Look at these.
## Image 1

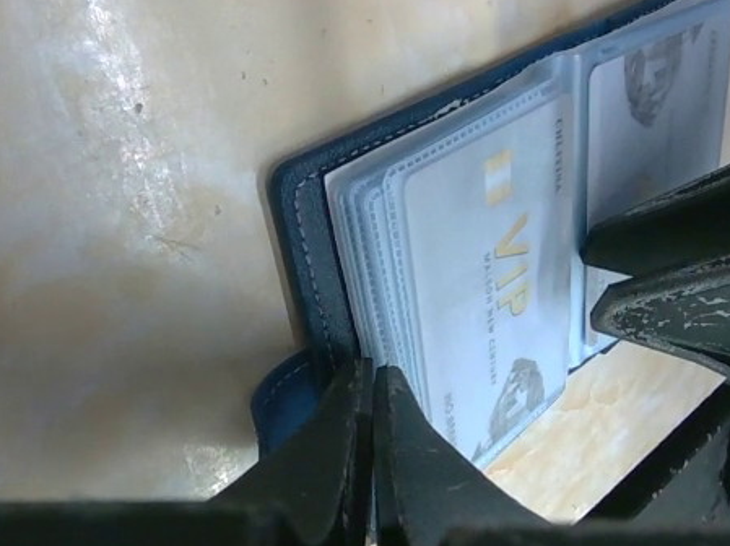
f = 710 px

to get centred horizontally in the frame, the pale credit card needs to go left.
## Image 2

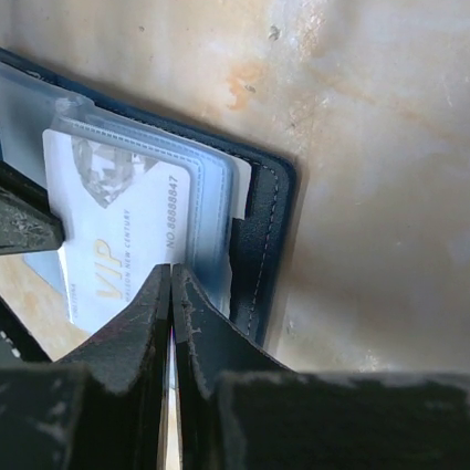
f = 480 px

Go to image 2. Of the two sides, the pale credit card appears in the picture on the left.
